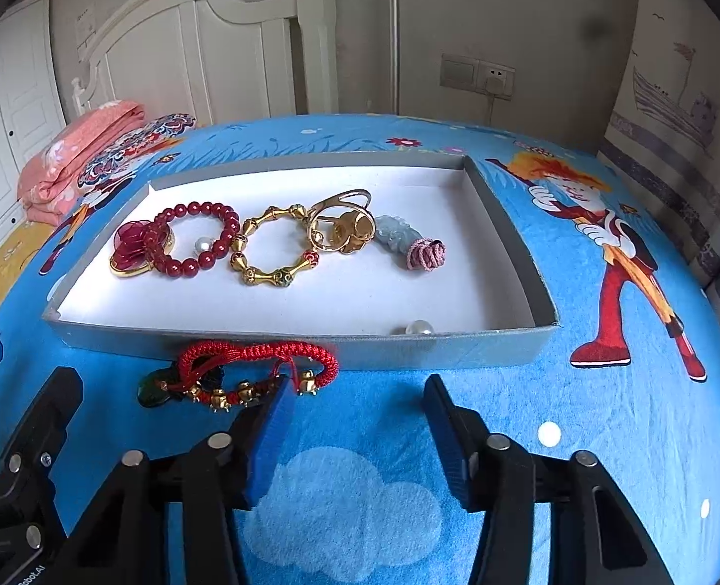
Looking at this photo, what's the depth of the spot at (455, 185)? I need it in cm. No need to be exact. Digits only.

23

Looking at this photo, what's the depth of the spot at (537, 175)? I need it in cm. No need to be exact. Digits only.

29

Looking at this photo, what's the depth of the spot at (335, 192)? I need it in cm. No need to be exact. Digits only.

23

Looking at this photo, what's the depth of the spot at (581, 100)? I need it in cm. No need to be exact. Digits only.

48

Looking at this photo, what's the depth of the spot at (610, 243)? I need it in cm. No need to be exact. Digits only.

20

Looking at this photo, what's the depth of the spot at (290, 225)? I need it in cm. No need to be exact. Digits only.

21

